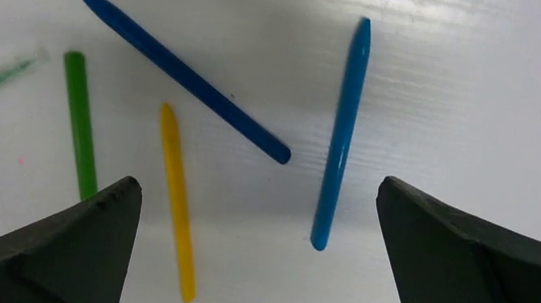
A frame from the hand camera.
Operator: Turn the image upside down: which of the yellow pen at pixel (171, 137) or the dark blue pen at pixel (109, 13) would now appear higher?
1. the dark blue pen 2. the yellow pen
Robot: 2. the yellow pen
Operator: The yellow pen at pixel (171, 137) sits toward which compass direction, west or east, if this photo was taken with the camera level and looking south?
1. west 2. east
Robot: 2. east
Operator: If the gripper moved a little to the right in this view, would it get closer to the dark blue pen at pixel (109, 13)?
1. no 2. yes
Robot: 1. no
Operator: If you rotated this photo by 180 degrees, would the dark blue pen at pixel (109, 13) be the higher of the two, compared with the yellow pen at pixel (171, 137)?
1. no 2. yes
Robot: 1. no
